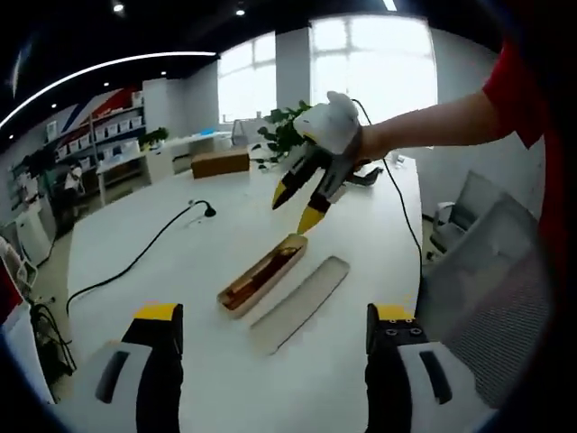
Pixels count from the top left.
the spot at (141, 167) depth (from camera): 264.8 cm
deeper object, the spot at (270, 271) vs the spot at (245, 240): The spot at (245, 240)
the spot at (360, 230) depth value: 49.4 cm
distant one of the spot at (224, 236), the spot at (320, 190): The spot at (224, 236)
